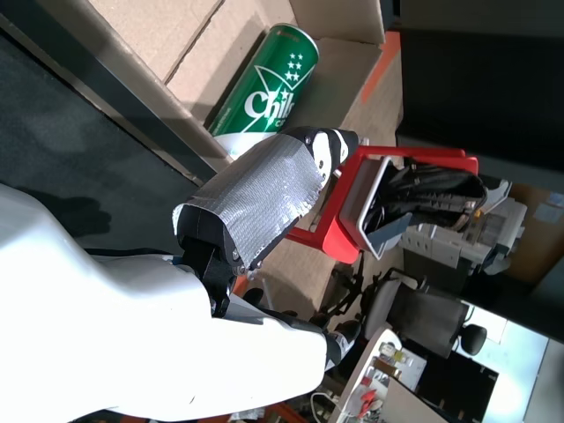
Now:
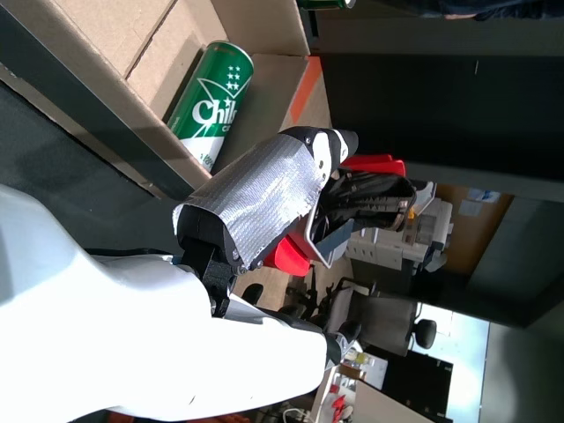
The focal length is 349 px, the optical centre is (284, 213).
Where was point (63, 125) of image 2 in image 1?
[108, 113]
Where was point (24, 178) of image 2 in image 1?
[67, 166]
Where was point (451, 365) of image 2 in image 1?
[496, 374]
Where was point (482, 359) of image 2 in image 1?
[533, 375]
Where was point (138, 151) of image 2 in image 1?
[180, 147]
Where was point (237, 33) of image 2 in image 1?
[306, 14]
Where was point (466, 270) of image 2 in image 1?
[531, 279]
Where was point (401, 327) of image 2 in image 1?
[447, 328]
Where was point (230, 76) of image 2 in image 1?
[291, 65]
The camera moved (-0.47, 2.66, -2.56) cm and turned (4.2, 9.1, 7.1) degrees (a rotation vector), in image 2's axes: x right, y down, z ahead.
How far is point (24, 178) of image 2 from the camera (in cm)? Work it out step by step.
Same point in image 1: (67, 166)
Lens distortion: small
Without the rotation = (67, 166) rotated by (-4.2, -9.1, -7.1) degrees = (-21, 222)
Parallax in x = -21 - 24 = -45 px
Pixels from centre = -21 - 284 = -305 px
Depth = (focal length * move right - pixels from centre * move ahead) / parallax = (349 * (-0.47) - (-305) * (-2.56)) / (-45) = (-164.03 - 780.8) / (-45) = -944.83 / (-45) = 21.0 cm
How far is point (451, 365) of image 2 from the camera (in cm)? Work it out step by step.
Same point in image 1: (496, 374)
Lens distortion: small
Without the rotation = (496, 374) rotated by (-4.2, -9.1, -7.1) degrees = (450, 368)
Parallax in y = 368 - 365 = 3 px, too small to triangulate
Depth by eye ~ 440.0 cm
